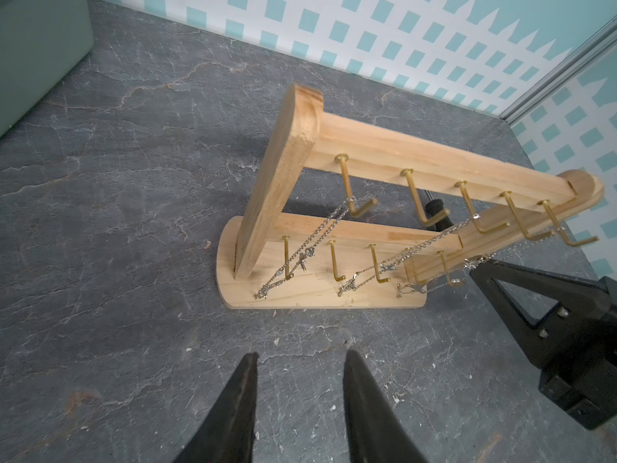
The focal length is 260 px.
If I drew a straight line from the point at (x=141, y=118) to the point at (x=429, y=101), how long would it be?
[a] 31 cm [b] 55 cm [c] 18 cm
[b]
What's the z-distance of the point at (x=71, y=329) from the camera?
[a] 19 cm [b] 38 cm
[a]
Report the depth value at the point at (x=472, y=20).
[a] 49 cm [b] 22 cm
[a]
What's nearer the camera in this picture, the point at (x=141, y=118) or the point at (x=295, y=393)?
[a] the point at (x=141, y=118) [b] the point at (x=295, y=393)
[b]
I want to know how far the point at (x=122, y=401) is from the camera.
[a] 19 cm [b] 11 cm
[a]
